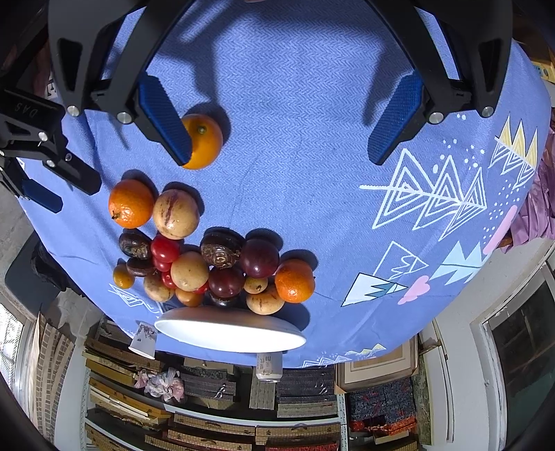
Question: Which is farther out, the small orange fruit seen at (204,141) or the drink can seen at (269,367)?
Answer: The drink can.

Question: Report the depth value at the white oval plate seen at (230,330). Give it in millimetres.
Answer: ~376mm.

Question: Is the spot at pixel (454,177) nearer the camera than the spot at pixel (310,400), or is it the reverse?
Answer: The spot at pixel (454,177).

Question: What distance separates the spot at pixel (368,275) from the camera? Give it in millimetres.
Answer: ~260mm.

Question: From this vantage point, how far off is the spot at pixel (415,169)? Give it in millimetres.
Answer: ~158mm.

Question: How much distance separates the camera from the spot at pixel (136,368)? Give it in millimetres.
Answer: ~939mm.

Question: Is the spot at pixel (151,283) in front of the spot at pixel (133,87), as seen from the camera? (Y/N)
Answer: N.

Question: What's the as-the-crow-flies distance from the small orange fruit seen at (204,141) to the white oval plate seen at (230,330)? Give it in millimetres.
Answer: ~374mm.

